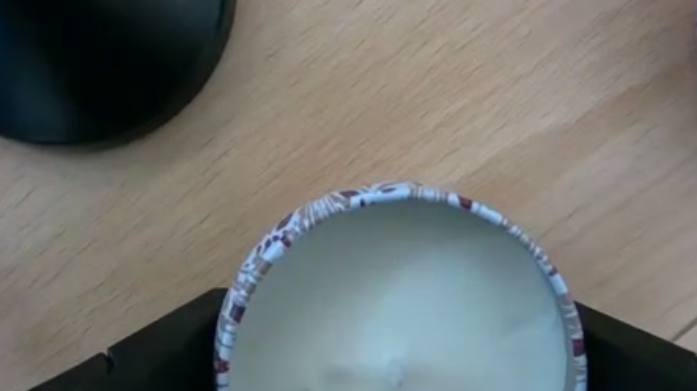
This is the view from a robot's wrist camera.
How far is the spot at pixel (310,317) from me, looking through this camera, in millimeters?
Somewhere near 82 millimeters.
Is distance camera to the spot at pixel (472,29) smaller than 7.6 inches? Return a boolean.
true
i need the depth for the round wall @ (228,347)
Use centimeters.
About 7.8 centimeters from the camera.
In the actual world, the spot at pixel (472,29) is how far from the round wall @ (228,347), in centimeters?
Straight line: 8.5 centimeters.
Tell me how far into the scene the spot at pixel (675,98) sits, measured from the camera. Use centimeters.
Approximately 11.9 centimeters.
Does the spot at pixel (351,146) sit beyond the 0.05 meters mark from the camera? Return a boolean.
true
